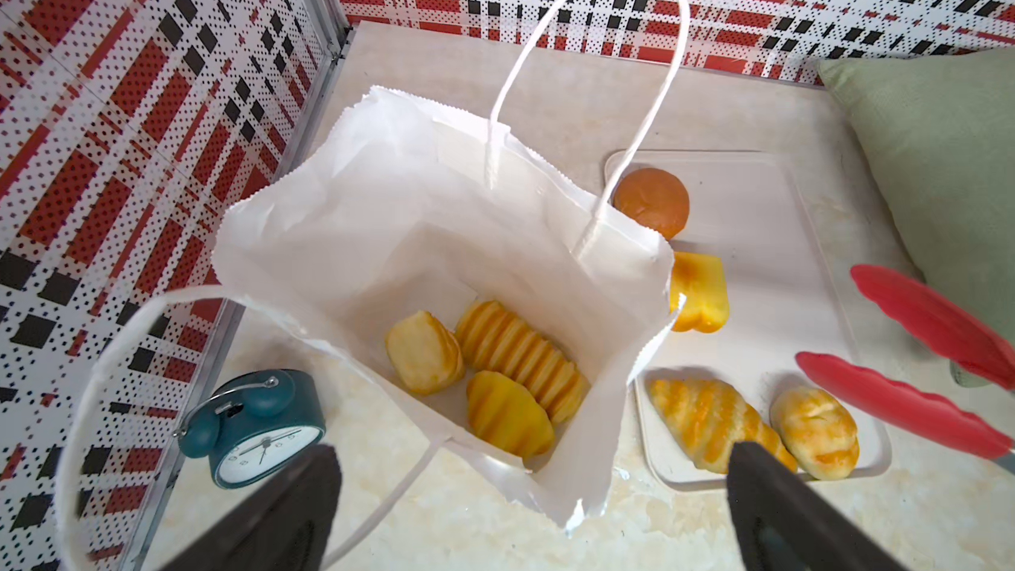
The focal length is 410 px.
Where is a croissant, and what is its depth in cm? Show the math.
Location: (707, 415)
Opposite edges: (690, 457), (747, 404)
Apparent span = √((747 − 690)² + (457 − 404)²) = 78 px
True span ≈ 7.5 cm
Depth = focal length × true span ÷ apparent span = 410 × 7.5 ÷ 78 = 39.4 cm
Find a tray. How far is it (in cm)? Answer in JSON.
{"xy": [751, 227], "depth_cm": 53.7}
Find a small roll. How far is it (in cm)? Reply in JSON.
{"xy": [811, 421], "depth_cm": 39.4}
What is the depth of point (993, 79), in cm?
50.1
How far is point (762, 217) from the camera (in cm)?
54.5
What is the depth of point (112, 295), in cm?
34.6
